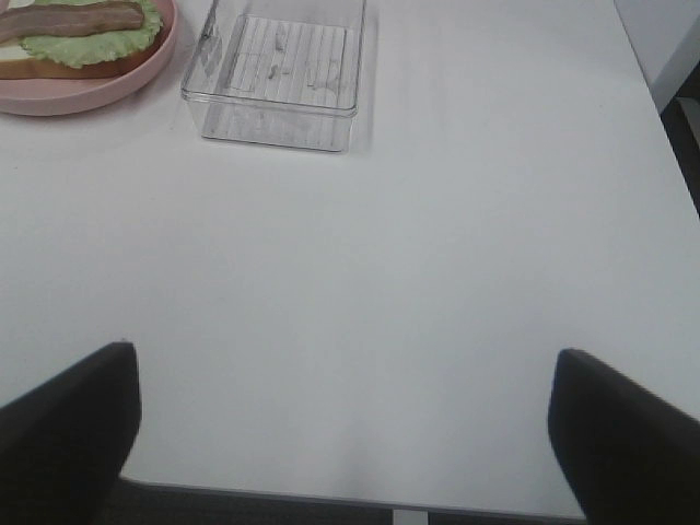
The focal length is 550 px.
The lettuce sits 0.439 m from the gripper's fingertips.
